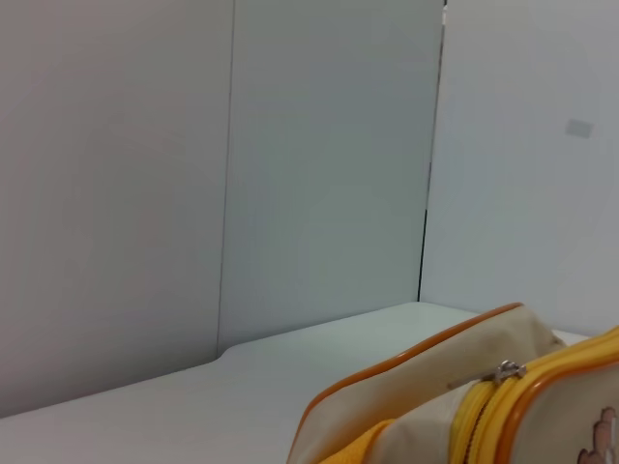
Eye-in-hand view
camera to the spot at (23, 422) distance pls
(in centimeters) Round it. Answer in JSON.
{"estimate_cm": 42}
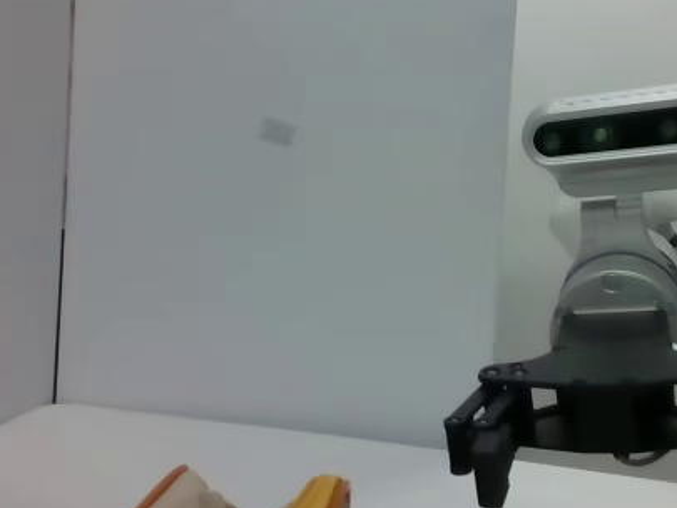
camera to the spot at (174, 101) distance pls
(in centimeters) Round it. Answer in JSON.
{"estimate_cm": 93}
